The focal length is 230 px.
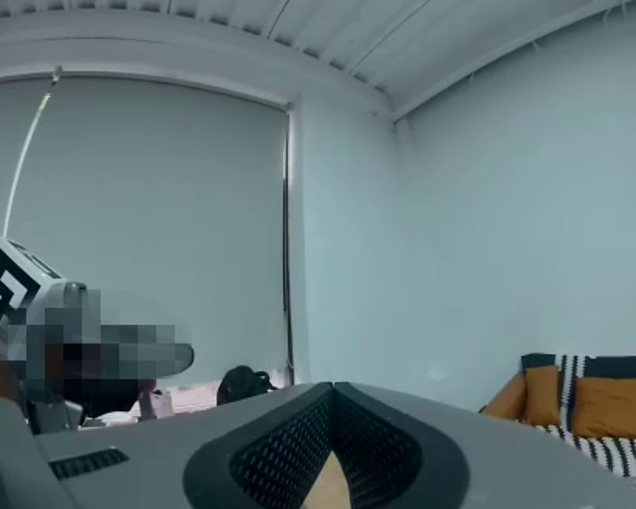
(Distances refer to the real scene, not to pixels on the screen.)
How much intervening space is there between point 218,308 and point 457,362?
1.642 m

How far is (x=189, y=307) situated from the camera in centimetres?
121.5

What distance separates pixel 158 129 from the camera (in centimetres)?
122.8

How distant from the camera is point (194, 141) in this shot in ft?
4.367

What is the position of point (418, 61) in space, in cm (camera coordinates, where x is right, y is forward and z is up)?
(75.8, 147.3, 154.9)

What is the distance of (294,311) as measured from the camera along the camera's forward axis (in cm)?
142.2

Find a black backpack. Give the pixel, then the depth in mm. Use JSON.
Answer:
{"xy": [248, 379], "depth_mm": 1106}

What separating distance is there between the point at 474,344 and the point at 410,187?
4.352 feet

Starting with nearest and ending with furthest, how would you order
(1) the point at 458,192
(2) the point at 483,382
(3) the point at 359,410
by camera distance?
(3) the point at 359,410, (2) the point at 483,382, (1) the point at 458,192

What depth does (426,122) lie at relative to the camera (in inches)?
68.49

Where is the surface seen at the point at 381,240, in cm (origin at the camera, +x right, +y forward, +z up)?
(46.3, 167.6, 10.4)

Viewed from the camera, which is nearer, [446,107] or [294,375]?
[294,375]

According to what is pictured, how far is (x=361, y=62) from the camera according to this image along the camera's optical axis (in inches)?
61.82

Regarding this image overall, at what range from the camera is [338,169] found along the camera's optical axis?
1.579 m

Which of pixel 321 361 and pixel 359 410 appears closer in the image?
pixel 359 410

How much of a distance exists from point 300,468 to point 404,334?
180.2cm

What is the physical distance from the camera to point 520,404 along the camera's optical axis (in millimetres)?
794

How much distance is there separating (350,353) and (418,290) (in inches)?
30.54
